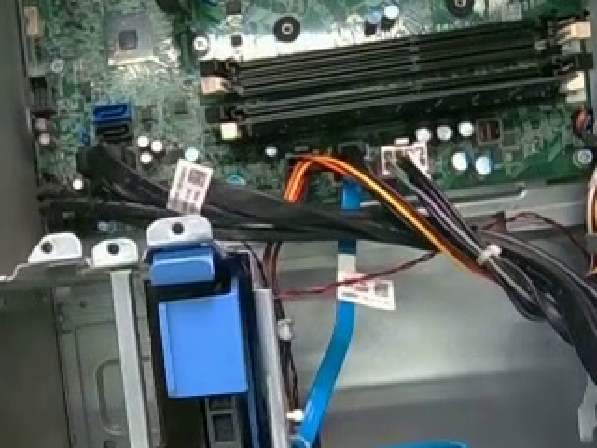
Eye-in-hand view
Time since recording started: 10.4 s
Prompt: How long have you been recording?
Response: I have been recording for 10.4 seconds.

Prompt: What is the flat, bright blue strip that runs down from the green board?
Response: A blue cable

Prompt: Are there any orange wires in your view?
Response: Yes, there are.

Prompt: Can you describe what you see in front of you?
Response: The inside of a computer case, with a green motherboard, memory slots, bundled black and coloured cables, and a blue plastic part in a metal bay.

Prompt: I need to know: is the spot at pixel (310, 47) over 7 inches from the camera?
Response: yes

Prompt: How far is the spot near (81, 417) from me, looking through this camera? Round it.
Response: ~13 inches

